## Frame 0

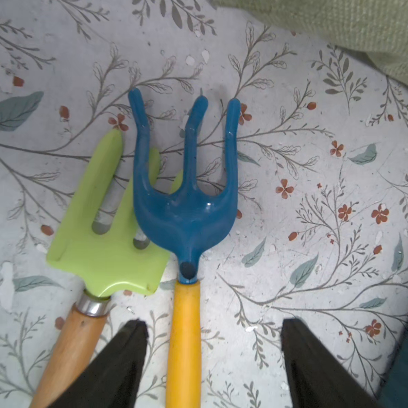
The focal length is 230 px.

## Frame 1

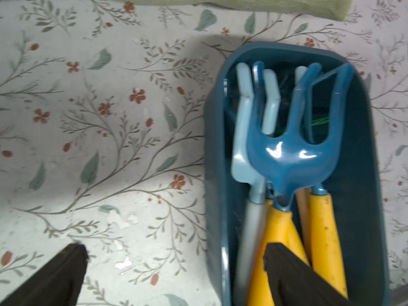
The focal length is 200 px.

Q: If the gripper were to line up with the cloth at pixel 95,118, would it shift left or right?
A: left
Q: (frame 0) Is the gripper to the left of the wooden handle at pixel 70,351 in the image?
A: no
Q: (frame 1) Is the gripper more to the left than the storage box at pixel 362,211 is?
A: yes
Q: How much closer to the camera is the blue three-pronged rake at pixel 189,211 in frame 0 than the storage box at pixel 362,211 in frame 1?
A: 2.1 inches
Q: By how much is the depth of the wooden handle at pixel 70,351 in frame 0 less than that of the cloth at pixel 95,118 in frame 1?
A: 2.5 inches
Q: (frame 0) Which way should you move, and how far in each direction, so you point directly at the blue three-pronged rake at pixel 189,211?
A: left by 0.8 inches and up by 0.7 inches
